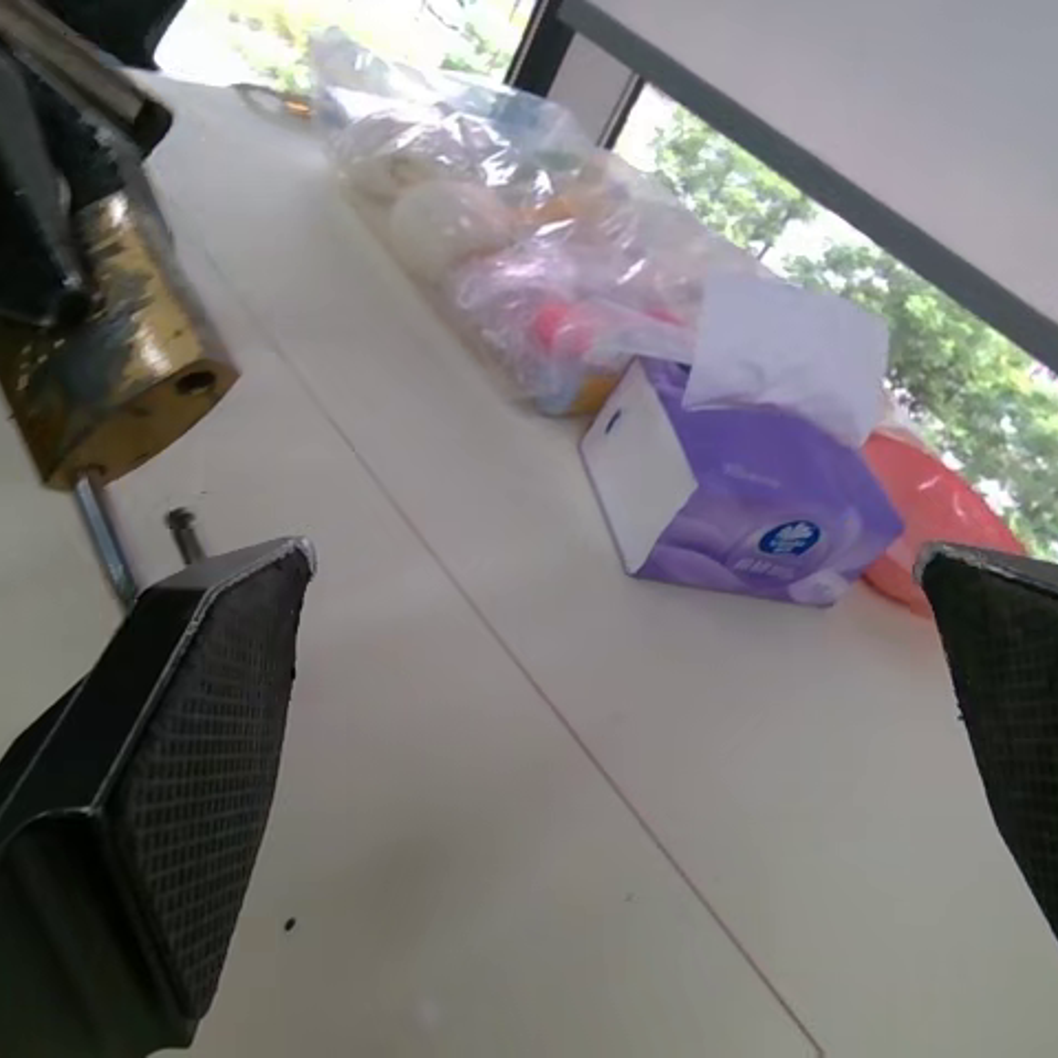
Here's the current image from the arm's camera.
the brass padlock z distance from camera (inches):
4.2
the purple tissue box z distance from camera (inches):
15.5
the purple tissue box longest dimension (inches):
6.3
